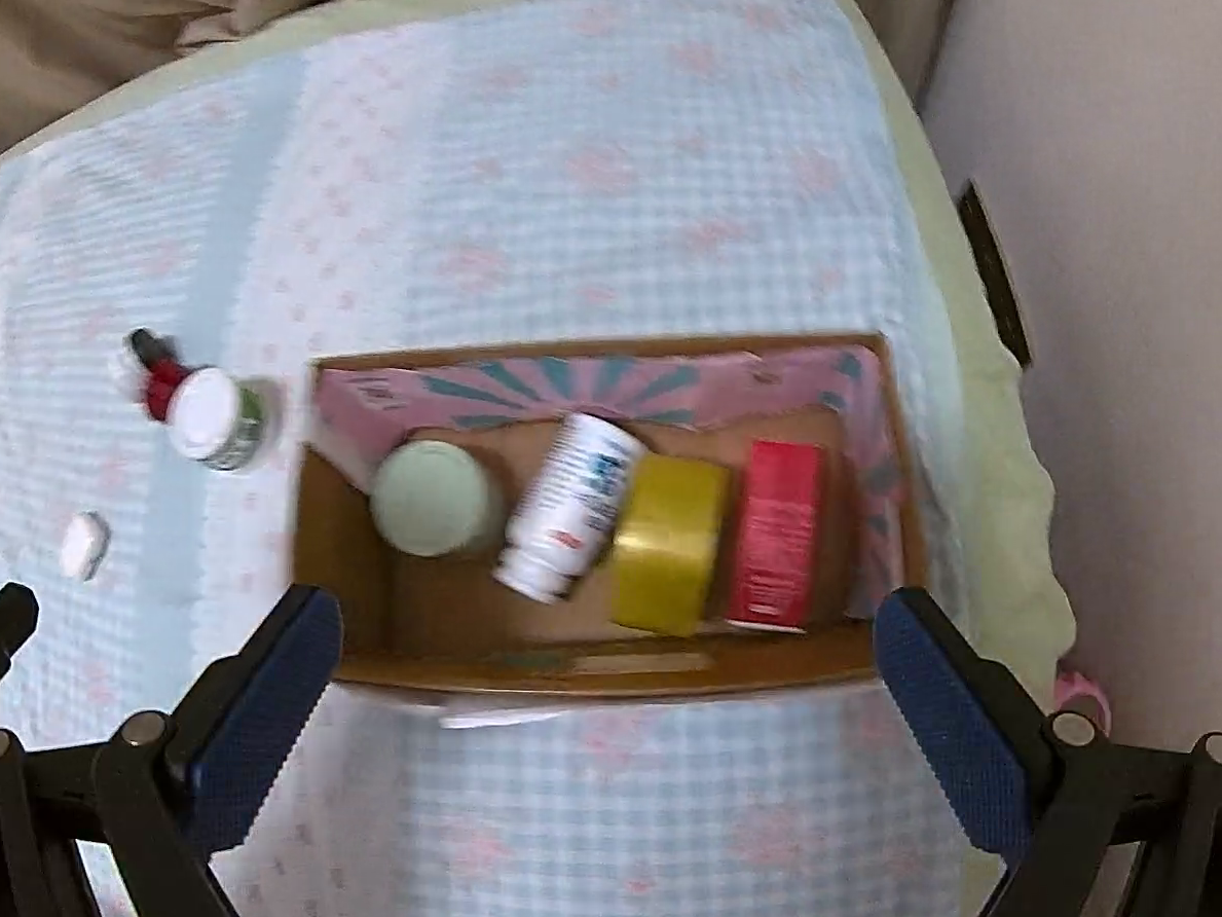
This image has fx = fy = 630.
Operator: The yellow tape roll doesn't move. Which way, right or left, does the box at 435,626 need to travel in the image to reach it? Return JSON.
Robot: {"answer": "right"}
Operator: Answer right or left: where is the white-lidded green jar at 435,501 relative to the yellow tape roll in the photo? Return JSON.
Robot: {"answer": "left"}
Operator: Going from the white-lidded green jar at 435,501 to the white bottle at 565,515, what are the camera-frame left/right, up/down and forward/back distances? (in cm) Count right and down and forward as positive. Return JSON.
Robot: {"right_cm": 7, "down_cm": 0, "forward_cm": -1}
Operator: Would a finger opening of 2.7 cm be wide enough for the yellow tape roll? Return JSON.
Robot: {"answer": false}
